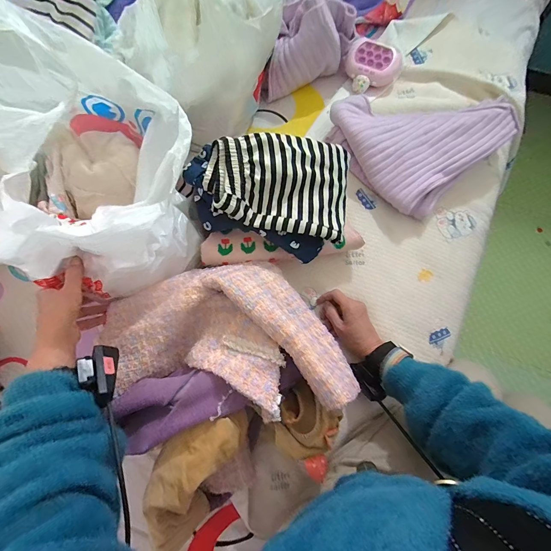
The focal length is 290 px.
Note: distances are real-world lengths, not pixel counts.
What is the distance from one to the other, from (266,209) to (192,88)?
9.53 inches

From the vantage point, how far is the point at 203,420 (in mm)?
367

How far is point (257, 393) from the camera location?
0.37 metres

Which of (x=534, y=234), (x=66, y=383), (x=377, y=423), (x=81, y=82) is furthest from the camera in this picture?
(x=534, y=234)

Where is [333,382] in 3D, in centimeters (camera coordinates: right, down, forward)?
(7.5, 13.6, 37.4)

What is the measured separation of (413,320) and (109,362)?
19.55 inches

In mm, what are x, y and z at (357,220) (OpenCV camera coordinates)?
(167, -112, 594)

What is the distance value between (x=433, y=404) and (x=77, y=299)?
1.615ft

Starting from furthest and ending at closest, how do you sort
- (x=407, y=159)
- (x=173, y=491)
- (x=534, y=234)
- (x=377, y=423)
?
(x=534, y=234), (x=407, y=159), (x=377, y=423), (x=173, y=491)

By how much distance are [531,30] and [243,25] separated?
2.039ft

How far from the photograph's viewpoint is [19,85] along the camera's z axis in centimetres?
41.8

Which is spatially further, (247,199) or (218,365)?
(247,199)

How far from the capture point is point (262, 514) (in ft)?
1.56

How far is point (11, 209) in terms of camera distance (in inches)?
12.60

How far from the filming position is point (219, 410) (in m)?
0.37

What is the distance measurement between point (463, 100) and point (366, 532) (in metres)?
0.75

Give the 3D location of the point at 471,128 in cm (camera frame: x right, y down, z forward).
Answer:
(36.9, -27.6, 55.1)

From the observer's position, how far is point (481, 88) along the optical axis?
0.59 m

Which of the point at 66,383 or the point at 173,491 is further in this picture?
the point at 173,491

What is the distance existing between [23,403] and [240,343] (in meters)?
0.24

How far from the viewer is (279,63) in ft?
1.99

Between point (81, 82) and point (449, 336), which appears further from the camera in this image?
point (449, 336)

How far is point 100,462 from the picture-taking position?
0.919 feet
